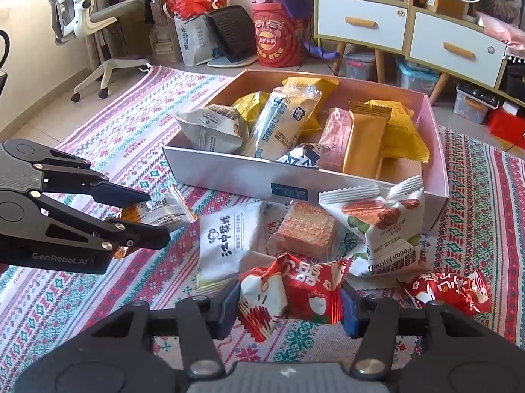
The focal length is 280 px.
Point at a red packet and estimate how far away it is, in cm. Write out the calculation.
Pixel: (313, 286)
Endpoints: (307, 320), (313, 264)
Apparent size = sqrt((313 - 307)**2 + (320 - 264)**2) = 56 px
Physical size ~ 2.7 cm
Depth = focal length * physical size / apparent size = 280 * 2.7 / 56 = 13.5 cm
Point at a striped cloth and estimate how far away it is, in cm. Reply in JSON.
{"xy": [509, 220], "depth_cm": 22.9}
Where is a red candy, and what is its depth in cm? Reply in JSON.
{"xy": [469, 295], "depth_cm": 15.1}
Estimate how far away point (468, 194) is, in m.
0.250
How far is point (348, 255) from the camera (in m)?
0.200
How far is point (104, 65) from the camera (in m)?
1.263
